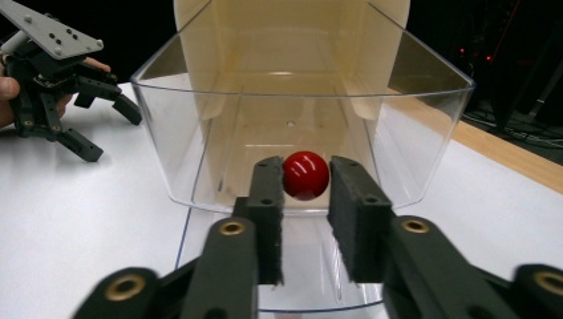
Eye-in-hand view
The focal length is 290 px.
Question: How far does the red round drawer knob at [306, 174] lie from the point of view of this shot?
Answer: About 0.099 m.

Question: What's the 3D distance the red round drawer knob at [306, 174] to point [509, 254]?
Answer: About 0.237 m.

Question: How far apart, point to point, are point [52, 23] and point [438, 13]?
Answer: About 1.778 m.

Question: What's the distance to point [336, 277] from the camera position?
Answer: About 0.217 m.

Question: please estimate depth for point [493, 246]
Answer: About 0.242 m.

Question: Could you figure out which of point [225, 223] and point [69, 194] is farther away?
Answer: Point [69, 194].

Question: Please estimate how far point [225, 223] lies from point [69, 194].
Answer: About 0.285 m.

